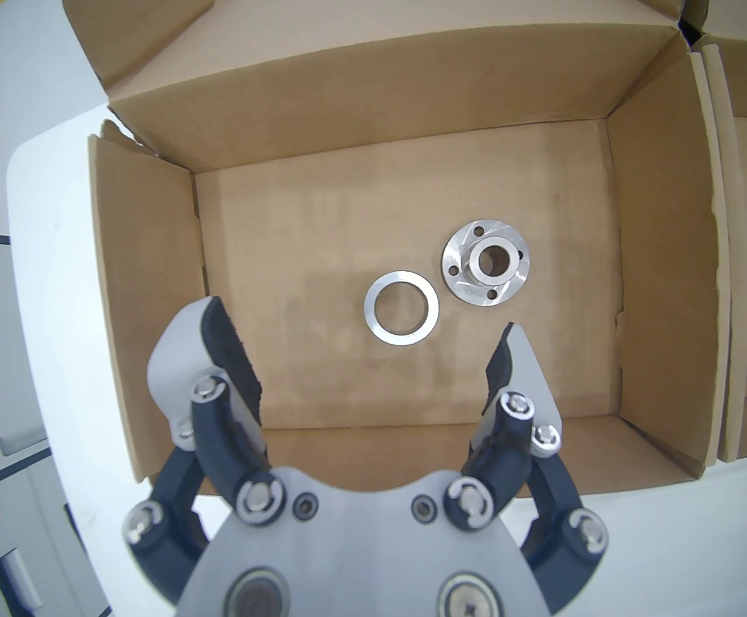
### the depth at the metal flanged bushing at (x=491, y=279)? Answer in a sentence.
That's 6.5 inches.

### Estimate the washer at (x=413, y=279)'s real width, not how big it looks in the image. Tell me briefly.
About 1.9 inches across.

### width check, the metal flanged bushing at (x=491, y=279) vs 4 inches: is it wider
no

